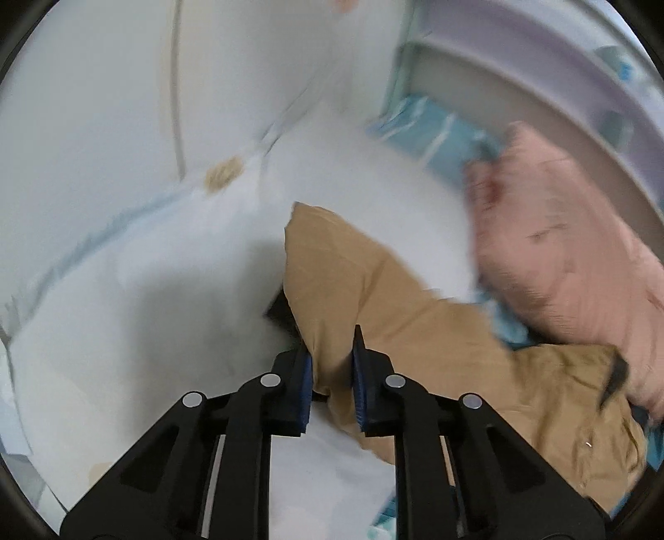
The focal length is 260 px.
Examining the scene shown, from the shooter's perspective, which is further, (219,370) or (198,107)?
(198,107)

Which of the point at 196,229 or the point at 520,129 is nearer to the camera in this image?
the point at 196,229

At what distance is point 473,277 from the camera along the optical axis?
0.288 metres

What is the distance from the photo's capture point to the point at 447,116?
2.165 ft

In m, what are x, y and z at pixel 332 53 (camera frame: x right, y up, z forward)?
(-0.001, 0.342, 0.302)

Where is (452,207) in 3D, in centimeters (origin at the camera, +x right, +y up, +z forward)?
(16.4, 8.2, 31.7)

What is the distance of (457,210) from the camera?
1.042 ft

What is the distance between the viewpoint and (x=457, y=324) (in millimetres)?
174

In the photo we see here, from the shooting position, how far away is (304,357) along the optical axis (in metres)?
0.090

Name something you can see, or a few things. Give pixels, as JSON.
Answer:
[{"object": "white wall", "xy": [104, 104]}]

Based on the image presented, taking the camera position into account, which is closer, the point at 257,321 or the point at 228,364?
the point at 228,364

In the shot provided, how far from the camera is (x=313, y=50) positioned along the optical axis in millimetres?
266

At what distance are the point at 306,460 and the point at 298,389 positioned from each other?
0.372ft

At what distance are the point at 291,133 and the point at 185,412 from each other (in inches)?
14.70

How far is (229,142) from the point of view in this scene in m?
0.253

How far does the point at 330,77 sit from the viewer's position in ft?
1.109

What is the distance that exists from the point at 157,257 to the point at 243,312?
10.0 cm
